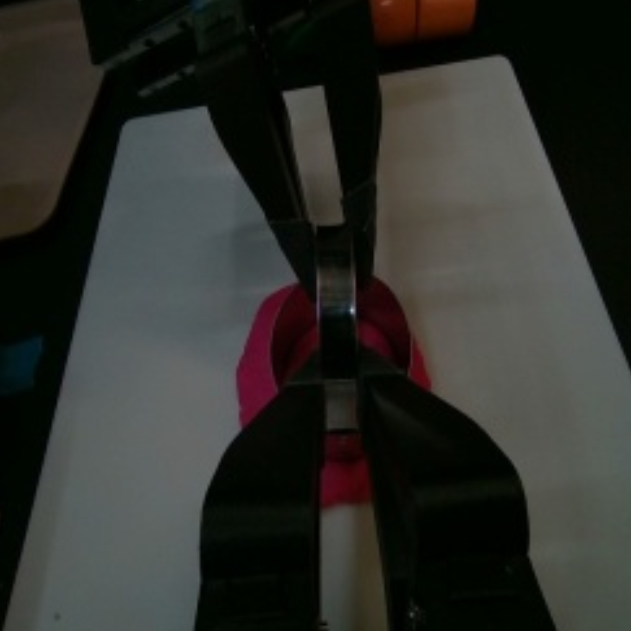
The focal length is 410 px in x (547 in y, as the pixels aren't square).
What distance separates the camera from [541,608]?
65 millimetres

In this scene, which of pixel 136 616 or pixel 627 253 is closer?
pixel 136 616

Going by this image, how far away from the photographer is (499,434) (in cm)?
15.3

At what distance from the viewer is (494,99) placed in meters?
0.221

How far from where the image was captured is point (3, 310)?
202 millimetres

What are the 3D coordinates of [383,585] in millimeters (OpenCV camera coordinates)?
(24, 71, 140)

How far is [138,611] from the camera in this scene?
0.143 meters

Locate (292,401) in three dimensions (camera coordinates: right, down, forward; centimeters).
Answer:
(-0.6, 1.7, 11.0)

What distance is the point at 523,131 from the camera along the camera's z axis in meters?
0.211

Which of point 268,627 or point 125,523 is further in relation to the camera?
point 125,523

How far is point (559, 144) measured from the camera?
207 mm

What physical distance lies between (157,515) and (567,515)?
5.95 inches

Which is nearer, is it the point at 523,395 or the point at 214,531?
the point at 214,531

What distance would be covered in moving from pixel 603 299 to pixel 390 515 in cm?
13.0

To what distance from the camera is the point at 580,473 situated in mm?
144

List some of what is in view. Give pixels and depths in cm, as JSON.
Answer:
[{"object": "white cutting board", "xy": [146, 268], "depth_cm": 20.3}]

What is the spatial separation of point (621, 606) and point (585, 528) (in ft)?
0.066

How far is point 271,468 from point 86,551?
0.380 ft
